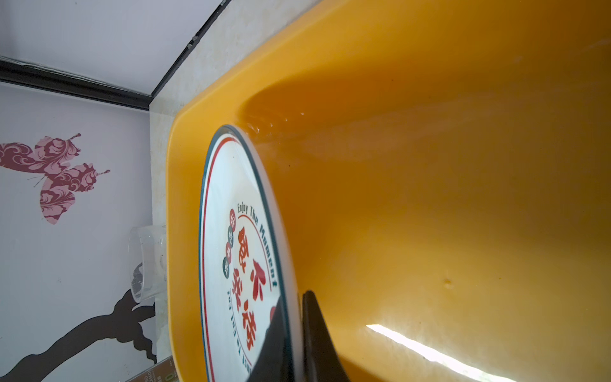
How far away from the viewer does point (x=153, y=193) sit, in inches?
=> Approximately 20.3 inches.
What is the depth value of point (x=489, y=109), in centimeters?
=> Approximately 10.3 centimeters.
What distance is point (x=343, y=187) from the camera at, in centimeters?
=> Approximately 15.9 centimeters.
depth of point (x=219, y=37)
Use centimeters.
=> Approximately 29.9 centimeters.
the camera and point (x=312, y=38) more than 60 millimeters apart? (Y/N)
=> Y.
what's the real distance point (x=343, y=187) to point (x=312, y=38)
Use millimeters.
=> Approximately 93 millimeters.
